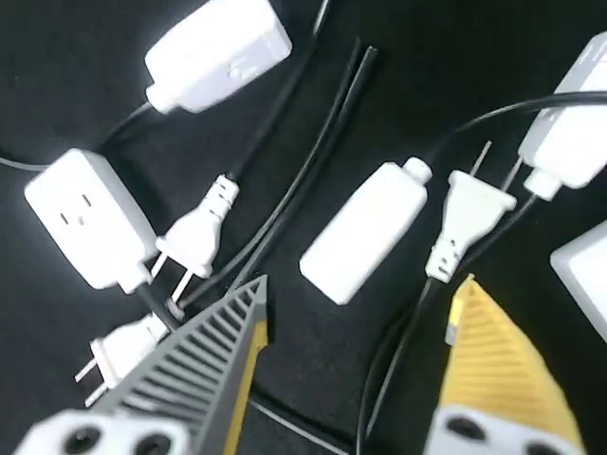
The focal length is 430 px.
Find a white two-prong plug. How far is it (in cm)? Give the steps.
Location: (475, 204)
Endpoints: (447, 194), (489, 231)
Apparent size = sqrt((489 - 447)^2 + (231 - 194)^2) = 56 px
True size ≈ 2.0 cm
Depth = focal length * true size / apparent size = 430 * 2.0 / 56 = 15.4 cm
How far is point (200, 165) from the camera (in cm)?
17.7
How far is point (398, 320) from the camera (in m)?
0.165
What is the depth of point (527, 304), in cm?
16.3
